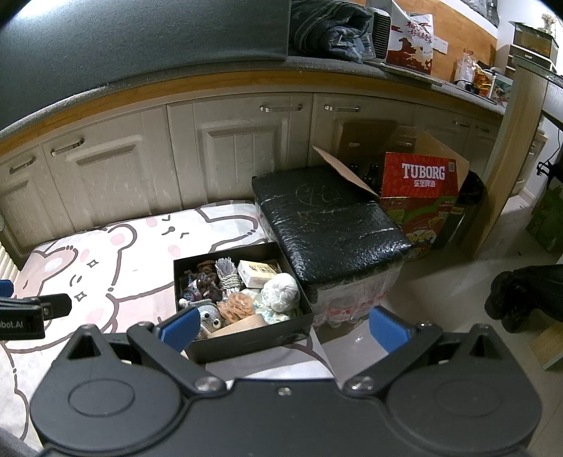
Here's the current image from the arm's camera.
1. Which of the two, the white yarn ball at (280, 291) or the red Tuborg carton at (422, 197), is further from the camera?
I'd go with the red Tuborg carton.
2. Which of the two, the black padded stool at (331, 225) or the grey knitted toy at (210, 316), is further from the camera?
I'd go with the black padded stool.
3. Which of the two, the white carton at (259, 272) or the point at (479, 288), is further from the camera?
I'd go with the point at (479, 288).
